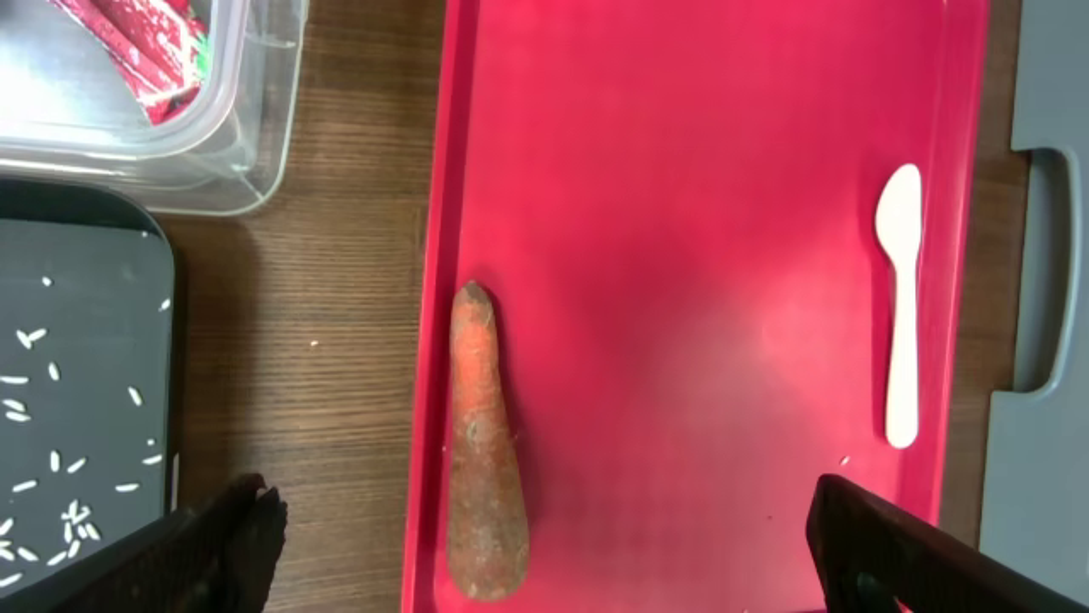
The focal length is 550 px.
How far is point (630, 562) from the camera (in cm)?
27.3
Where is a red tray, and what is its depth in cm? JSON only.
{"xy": [674, 142], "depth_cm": 26.8}
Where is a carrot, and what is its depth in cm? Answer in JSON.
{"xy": [485, 508], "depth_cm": 21.6}
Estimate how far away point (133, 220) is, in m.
0.193
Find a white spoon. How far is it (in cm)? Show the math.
Pixel: (902, 198)
Endpoints: (899, 169), (899, 448)
Apparent size = 448 - 169 = 279 px
Physical size ~ 15.8 cm
Depth = focal length * physical size / apparent size = 550 * 15.8 / 279 = 31.1 cm
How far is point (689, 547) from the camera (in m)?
0.283
